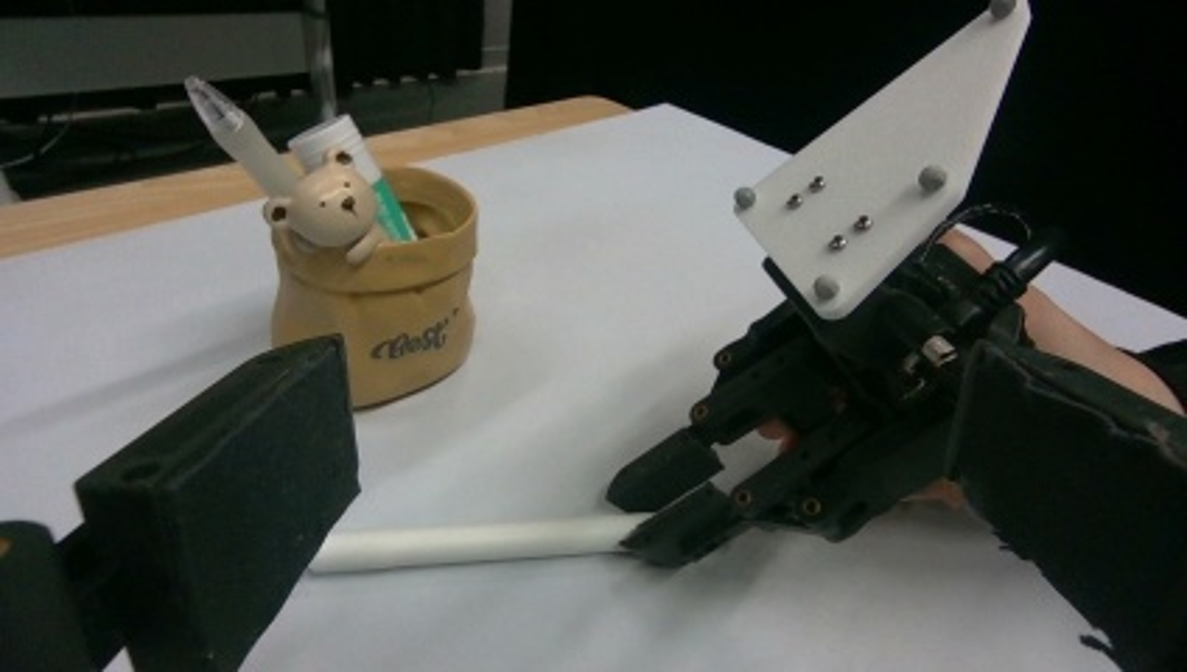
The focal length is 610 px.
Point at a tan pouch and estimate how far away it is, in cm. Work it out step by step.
Position in the image: (390, 301)
Opposite edges: (278, 288), (468, 288)
Size in pixels = 468 - 278 = 190 px
Real size ~ 7.2 cm
Depth = focal length * real size / size in pixels = 610 * 7.2 / 190 = 23.1 cm
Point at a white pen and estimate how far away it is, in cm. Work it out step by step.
Position in the image: (236, 133)
Opposite edges: (186, 79), (290, 189)
Size in pixels = sqrt((290 - 186)**2 + (189 - 79)**2) = 151 px
Real size ~ 4.2 cm
Depth = focal length * real size / size in pixels = 610 * 4.2 / 151 = 17.0 cm
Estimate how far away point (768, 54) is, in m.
1.164
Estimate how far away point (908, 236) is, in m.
0.142
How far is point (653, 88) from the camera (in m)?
1.365
